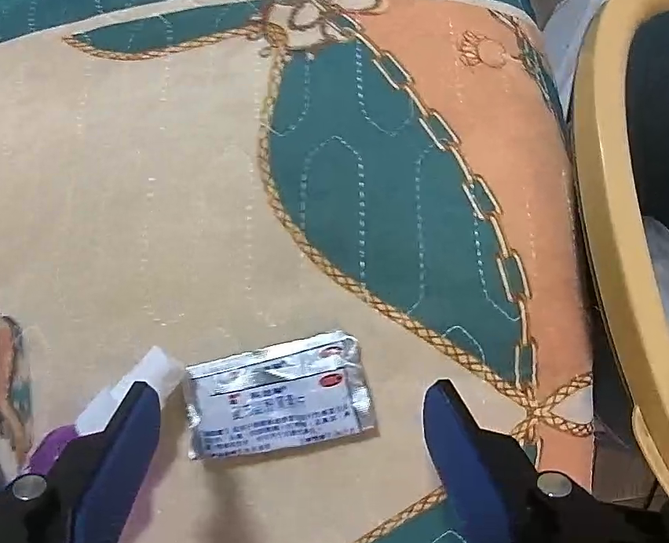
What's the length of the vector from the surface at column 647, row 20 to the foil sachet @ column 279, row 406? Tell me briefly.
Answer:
Close to 20.8 centimeters.
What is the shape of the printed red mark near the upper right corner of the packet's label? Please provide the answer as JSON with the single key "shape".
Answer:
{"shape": "oval"}
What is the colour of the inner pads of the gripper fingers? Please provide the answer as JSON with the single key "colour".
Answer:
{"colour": "blue"}
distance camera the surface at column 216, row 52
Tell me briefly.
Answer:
I'd say 17.0 centimeters.
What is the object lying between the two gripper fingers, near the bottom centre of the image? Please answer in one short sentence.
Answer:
It is a small, flat packet with printed text on it.
